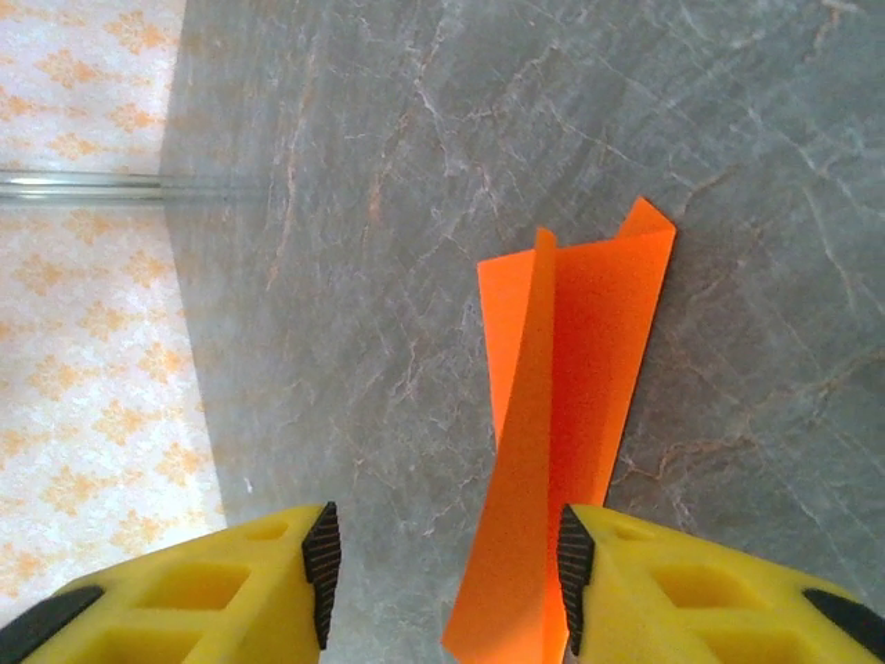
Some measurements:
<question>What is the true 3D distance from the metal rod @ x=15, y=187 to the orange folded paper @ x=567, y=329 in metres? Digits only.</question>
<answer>0.814</answer>
